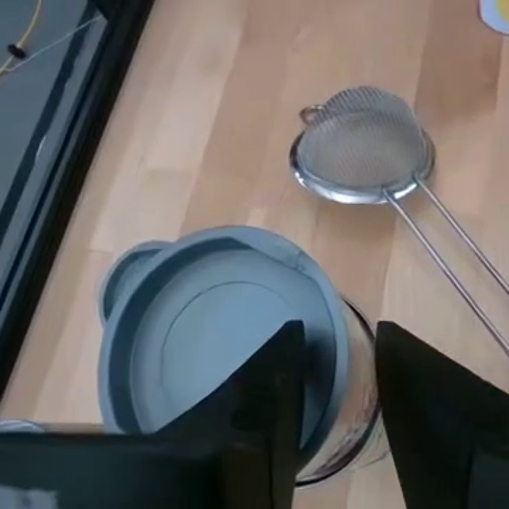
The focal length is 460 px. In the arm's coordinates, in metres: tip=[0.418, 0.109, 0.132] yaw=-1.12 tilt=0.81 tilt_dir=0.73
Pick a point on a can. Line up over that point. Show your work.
Can: at (228, 347)
Where the gripper would land: (337, 338)
Offset right in the picture: about -0.028 m
Offset up in the picture: about 0.000 m
Picture right, in the arm's axes = (cos(yaw), sin(yaw)) = (cos(-1.12), sin(-1.12)) = (0.436, -0.900)
Picture up, in the arm's axes = (-sin(yaw), cos(yaw)) = (0.900, 0.436)
Move = offset right * picture right + offset up * picture up = -0.028 * (0.436, -0.900) + 0.000 * (0.900, 0.436) = (-0.012, 0.025) m
New position = tip + move = (0.418, 0.109) + (-0.012, 0.025) = (0.406, 0.134) m
Length of the move = sqrt((-0.012)^2 + 0.025^2) = 0.028 m
Lined up already (within 0.02 m)? 0.028 >= 0.02, so no
